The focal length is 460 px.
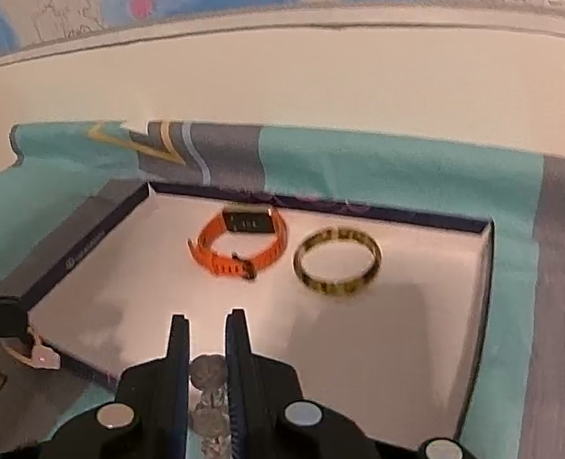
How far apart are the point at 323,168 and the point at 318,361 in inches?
7.69

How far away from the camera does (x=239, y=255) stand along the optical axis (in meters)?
0.347

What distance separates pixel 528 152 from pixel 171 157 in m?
0.360

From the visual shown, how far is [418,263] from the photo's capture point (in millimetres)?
311

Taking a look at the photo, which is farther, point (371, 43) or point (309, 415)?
point (371, 43)

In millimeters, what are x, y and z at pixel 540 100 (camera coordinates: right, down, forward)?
(204, -95, 303)

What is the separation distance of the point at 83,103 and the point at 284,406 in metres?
0.549

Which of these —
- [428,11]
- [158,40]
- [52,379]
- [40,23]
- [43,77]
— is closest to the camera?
[52,379]

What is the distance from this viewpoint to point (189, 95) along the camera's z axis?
45.2 cm

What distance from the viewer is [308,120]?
1.342 feet

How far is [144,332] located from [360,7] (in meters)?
0.293

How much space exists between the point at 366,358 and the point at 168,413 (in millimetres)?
195

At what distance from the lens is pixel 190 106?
46.1 cm

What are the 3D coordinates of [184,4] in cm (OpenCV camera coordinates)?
(-8.7, -21.3, 38.7)

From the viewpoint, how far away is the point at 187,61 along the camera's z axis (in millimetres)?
428

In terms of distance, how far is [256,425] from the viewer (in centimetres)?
8.0

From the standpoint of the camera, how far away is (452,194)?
36.0cm

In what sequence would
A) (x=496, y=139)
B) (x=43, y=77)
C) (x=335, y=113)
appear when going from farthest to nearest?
(x=43, y=77) > (x=335, y=113) > (x=496, y=139)

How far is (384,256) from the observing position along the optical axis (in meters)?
0.320

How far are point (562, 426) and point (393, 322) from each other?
12.5cm

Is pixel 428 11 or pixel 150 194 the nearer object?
pixel 428 11

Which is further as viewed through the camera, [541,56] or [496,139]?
[496,139]

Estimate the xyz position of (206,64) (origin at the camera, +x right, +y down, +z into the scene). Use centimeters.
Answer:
(-7.1, -16.2, 42.1)
